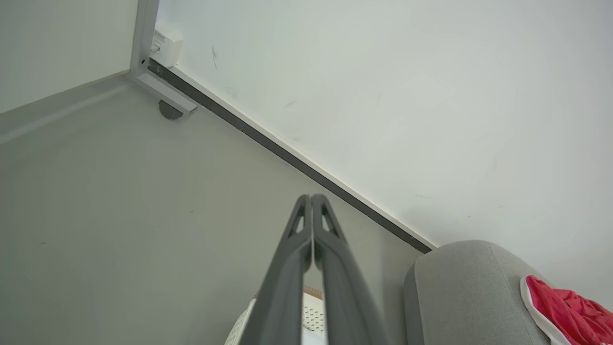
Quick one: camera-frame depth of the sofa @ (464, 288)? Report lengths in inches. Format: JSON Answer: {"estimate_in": 21.5}
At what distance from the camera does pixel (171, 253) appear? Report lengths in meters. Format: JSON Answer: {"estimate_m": 0.466}
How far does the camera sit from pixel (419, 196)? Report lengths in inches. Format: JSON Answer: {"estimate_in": 32.7}
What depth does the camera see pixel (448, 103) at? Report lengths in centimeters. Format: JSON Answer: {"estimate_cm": 63.2}
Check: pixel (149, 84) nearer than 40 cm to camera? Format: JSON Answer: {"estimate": false}
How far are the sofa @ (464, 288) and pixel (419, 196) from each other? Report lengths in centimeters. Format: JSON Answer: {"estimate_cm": 35.0}
